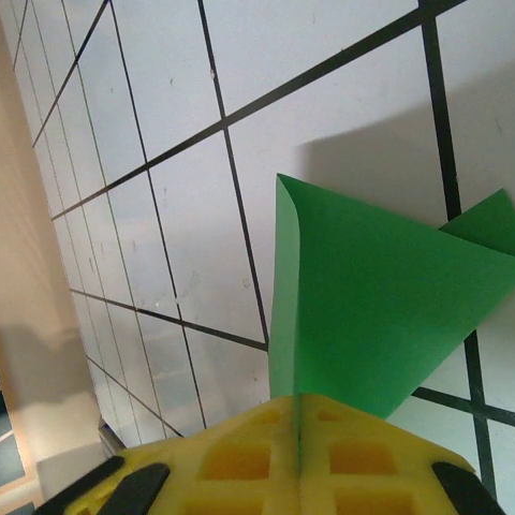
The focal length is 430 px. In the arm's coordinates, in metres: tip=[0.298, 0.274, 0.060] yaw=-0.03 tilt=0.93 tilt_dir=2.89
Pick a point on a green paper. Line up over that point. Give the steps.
Green paper: pixel (380, 292)
Spot straight below the gripper: (399, 367)
Gap right in the picture ≈ -0.005 m
Gap up in the picture ≈ 0.021 m
Picture right, in the arm's axes = (cos(yaw), sin(yaw)) = (cos(-0.03), sin(-0.03)) = (1.000, -0.030)
Picture up, in the arm's axes = (-sin(yaw), cos(yaw)) = (0.030, 1.000)
Move = gap right × picture right + gap up × picture up = -0.005 × (1.000, -0.030) + 0.021 × (0.030, 1.000) = (-0.004, 0.021) m
Target = tip + move = (0.298, 0.274) + (-0.004, 0.021) = (0.294, 0.295) m
Distance to move = √((-0.004)² + 0.021²) = 0.021 m
Lined up to begin with (within 0.02 m)? 0.021 ≥ 0.02, so no
